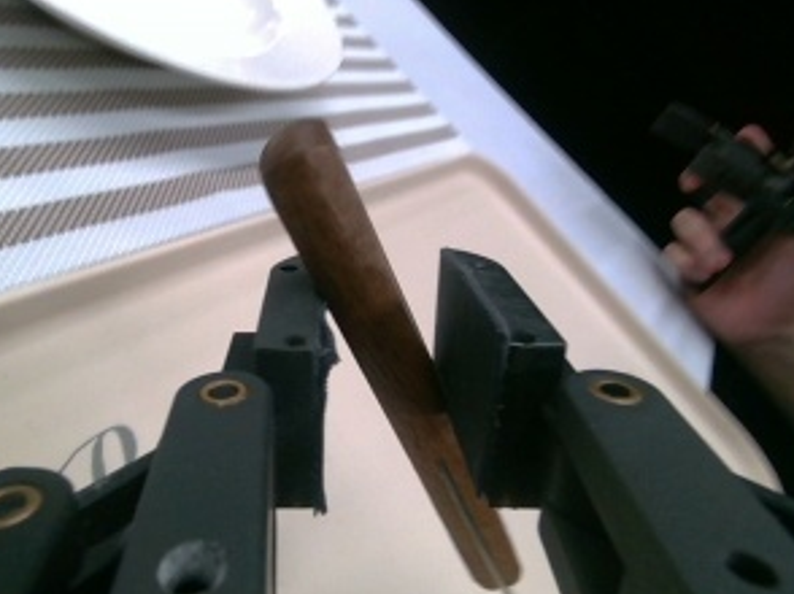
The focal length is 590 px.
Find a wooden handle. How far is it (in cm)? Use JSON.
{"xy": [320, 206], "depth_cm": 8.8}
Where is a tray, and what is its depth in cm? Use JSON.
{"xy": [60, 360], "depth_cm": 14.3}
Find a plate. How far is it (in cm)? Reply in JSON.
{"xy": [230, 25], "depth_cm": 29.6}
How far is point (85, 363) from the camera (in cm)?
14.6
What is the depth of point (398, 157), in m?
0.343
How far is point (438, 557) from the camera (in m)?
0.179
